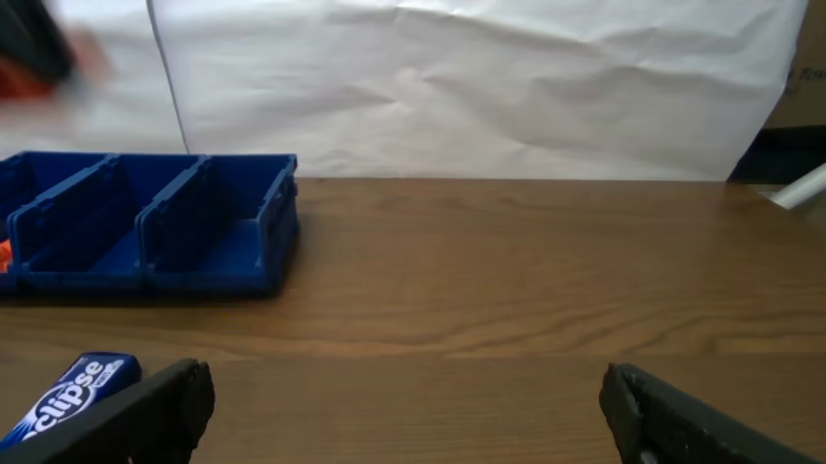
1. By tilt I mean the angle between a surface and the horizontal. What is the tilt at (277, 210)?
88 degrees
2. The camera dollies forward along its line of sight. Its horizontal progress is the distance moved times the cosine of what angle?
30 degrees
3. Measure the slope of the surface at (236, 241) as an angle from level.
1 degree
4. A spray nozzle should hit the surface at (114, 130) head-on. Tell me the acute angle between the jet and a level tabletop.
0 degrees
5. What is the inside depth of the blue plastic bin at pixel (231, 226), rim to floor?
7.9 cm
